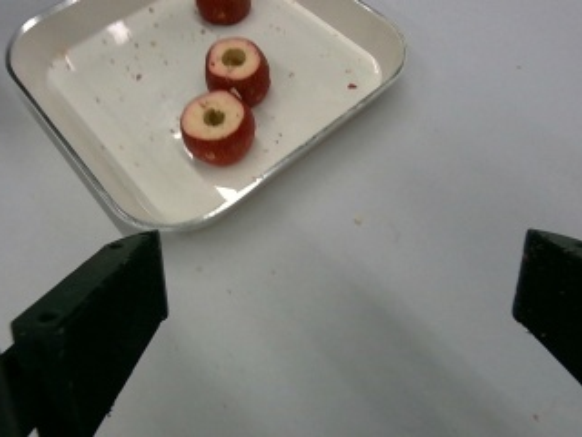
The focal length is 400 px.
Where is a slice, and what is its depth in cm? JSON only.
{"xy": [217, 117], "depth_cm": 16.8}
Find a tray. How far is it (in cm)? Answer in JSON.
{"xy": [106, 57], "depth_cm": 20.5}
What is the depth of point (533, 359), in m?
0.138
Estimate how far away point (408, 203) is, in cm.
16.7
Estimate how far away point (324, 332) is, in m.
0.144
